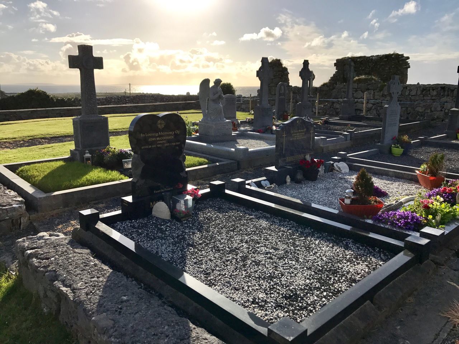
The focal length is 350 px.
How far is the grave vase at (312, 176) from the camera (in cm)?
785.5
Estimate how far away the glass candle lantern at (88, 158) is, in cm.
859.4
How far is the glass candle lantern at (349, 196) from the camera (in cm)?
550.4
